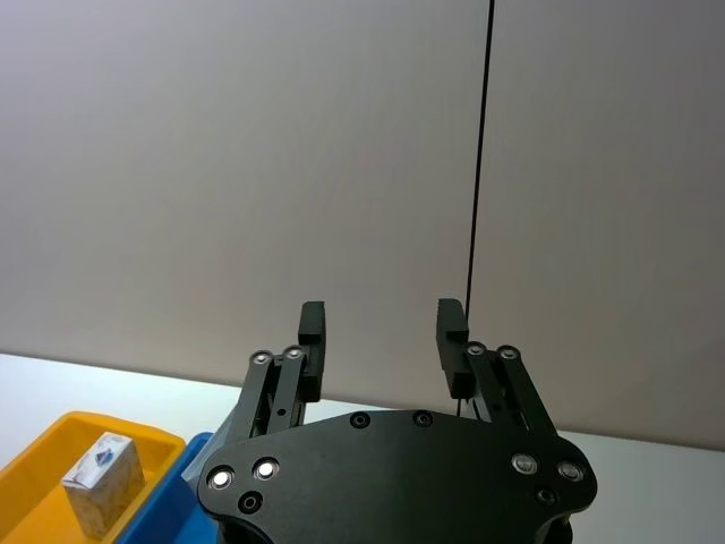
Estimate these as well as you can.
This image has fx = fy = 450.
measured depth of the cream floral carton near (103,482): 0.44 metres
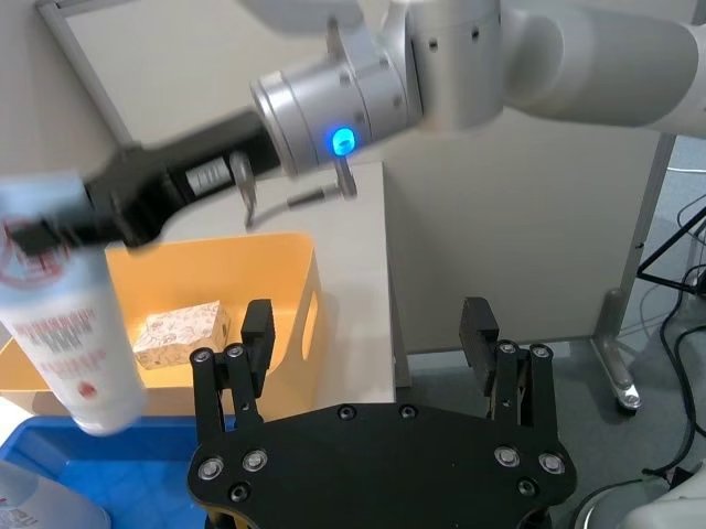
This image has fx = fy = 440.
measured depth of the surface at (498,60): 0.24 metres
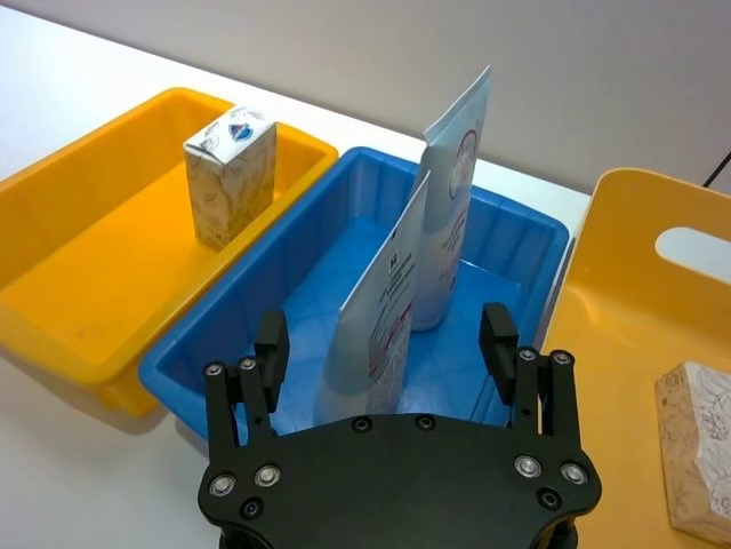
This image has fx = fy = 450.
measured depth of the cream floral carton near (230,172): 0.30 metres
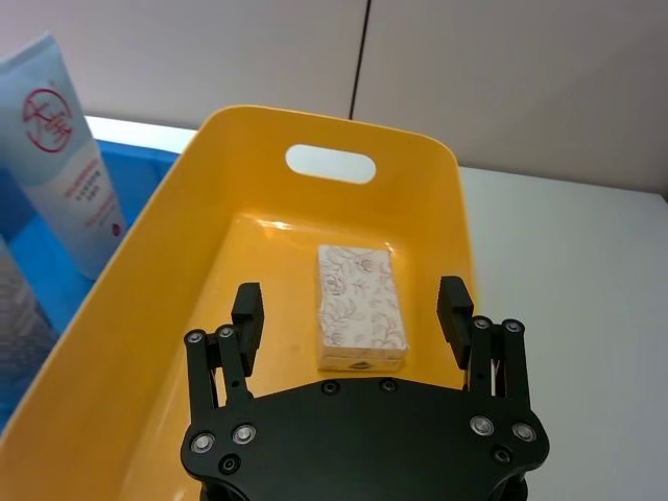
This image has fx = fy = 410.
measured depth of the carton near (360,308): 0.33 metres
